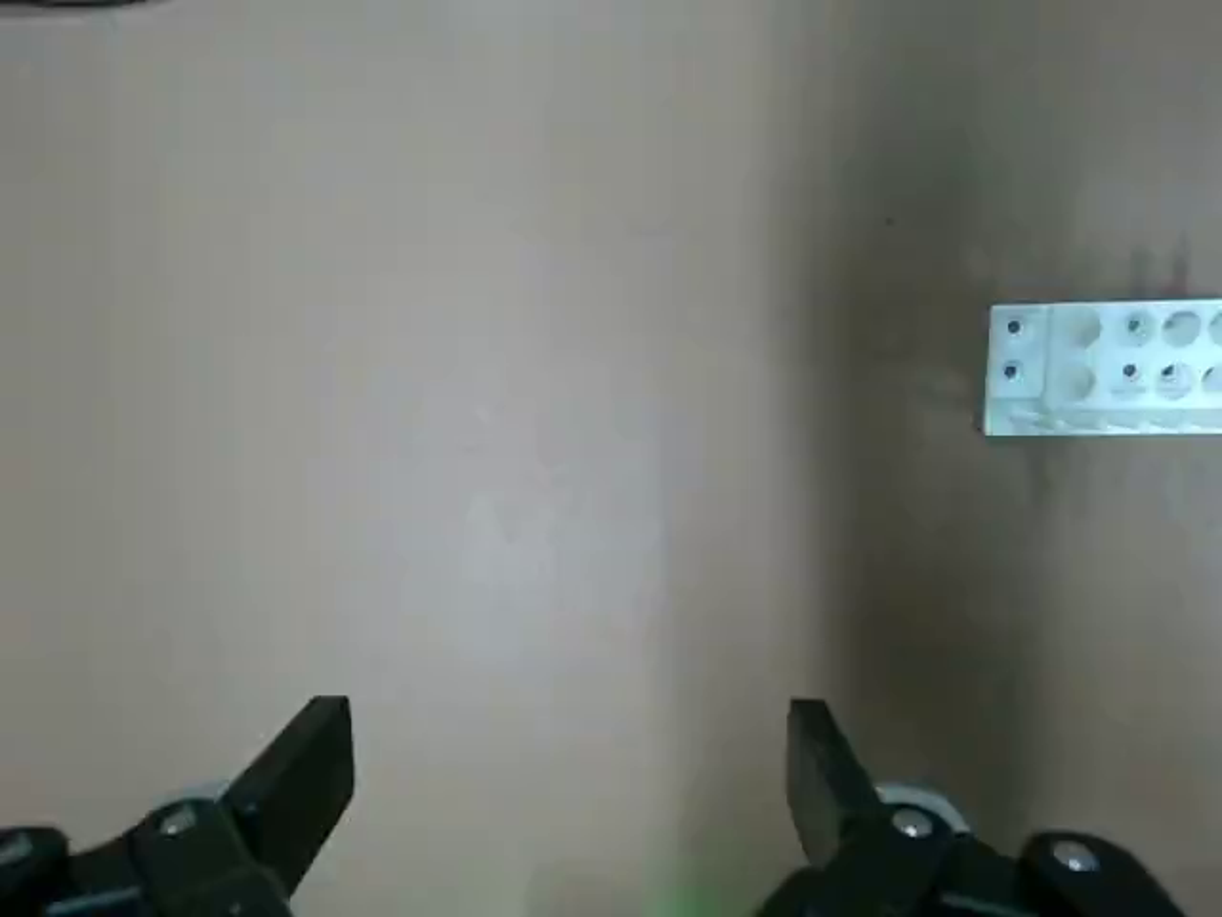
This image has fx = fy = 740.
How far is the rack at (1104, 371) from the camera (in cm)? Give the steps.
True size: about 9.7 cm
Opposite edges: (1101, 301), (1102, 433)
Size in the image = sqrt((1102 - 1101)^2 + (433 - 301)^2) = 132 px
Distance = focal length * true size / size in the image = 740 * 9.7 / 132 = 54.4 cm
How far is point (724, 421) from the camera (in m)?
0.591
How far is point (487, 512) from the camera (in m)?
0.619
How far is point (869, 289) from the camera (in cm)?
56.4
